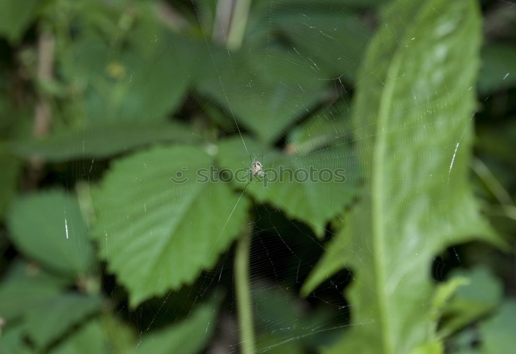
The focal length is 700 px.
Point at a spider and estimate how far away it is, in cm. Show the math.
Pixel: (256, 171)
Opposite edges: (244, 187), (262, 156)
Span in pixels = √((262 − 244)² + (187 − 156)²) = 36 px
True span ≈ 1.2 cm
Depth = focal length × true span ÷ span in pixels = 700 × 1.2 ÷ 36 = 23.3 cm
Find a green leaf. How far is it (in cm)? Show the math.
Pixel: (102, 140)
Opposite edges: (14, 151), (190, 131)
Span in pixels = √((190 − 14)² + (151 − 131)²) = 177 px
True span ≈ 6.3 cm
Depth = focal length × true span ÷ span in pixels = 700 × 6.3 ÷ 177 = 24.9 cm
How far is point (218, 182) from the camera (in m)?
0.228
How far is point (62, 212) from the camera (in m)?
0.284
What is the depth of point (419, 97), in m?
0.232
